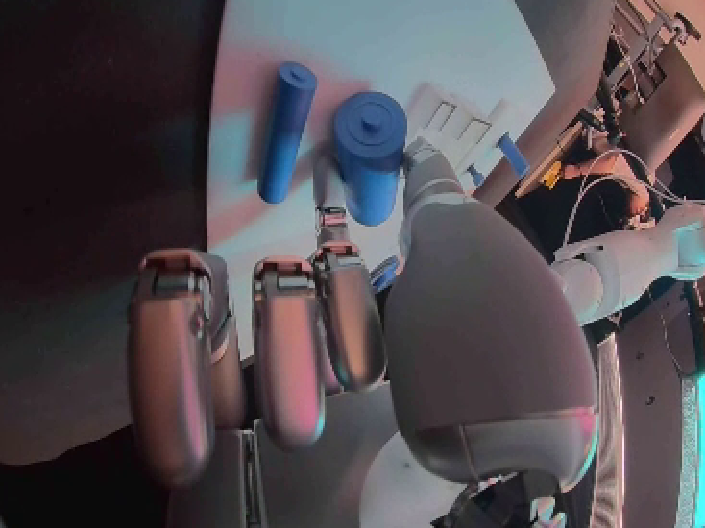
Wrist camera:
[request] Give me the longest visible dimension of the blue rod at x=285, y=129. Give it in millimetres.
[reply] 49 millimetres
[request] Compute the depth of the blue rod at x=285, y=129 in camera coordinates. Give it in millimetres.
[reply] 85 millimetres
